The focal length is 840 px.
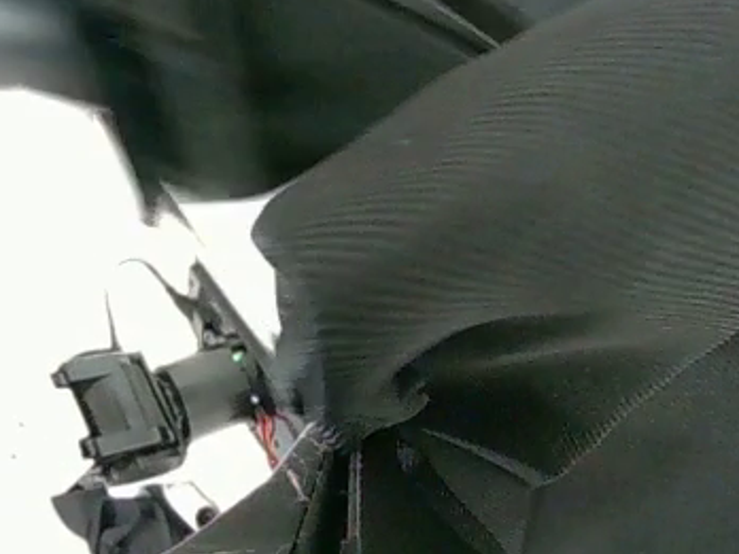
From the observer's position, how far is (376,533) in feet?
0.283

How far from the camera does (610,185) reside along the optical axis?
117mm

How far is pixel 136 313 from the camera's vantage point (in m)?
0.758

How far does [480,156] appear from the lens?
0.118 metres

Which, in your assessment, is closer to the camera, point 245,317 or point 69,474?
point 69,474

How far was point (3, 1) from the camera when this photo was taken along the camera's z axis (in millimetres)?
152

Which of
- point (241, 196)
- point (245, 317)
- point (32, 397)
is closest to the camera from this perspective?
point (241, 196)

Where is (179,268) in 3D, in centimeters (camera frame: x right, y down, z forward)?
(-15.5, -0.6, 68.3)

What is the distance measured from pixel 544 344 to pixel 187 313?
57.8cm

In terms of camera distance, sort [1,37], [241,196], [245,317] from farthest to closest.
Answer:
[245,317] > [241,196] > [1,37]

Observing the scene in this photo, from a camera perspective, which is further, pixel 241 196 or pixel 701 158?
pixel 241 196

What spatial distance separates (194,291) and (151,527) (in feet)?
0.825

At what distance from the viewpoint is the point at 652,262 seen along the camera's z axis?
0.121 meters

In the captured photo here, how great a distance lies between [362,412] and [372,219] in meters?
0.030

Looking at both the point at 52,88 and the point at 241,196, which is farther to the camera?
the point at 241,196

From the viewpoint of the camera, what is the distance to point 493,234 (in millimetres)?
116

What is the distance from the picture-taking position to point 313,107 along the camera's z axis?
181mm

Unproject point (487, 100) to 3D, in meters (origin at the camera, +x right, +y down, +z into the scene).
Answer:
(0.018, -0.026, 0.125)

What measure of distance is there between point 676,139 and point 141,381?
1.544 feet

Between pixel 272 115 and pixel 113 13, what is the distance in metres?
0.039

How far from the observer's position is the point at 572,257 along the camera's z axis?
0.118 m

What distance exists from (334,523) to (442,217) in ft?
0.143

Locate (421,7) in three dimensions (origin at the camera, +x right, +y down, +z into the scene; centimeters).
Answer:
(1.1, -5.7, 17.9)
